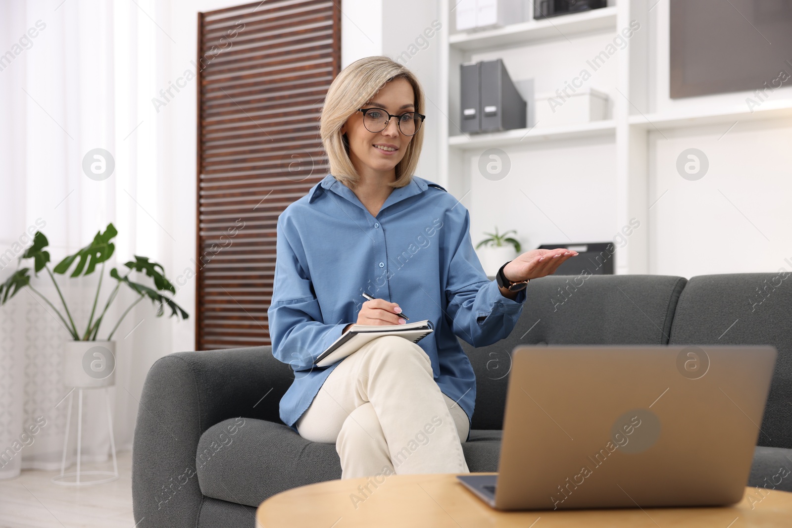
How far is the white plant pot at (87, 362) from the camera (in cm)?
306.1
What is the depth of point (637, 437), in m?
0.750
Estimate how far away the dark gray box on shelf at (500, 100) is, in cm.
310.9
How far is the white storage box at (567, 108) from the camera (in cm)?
304.1
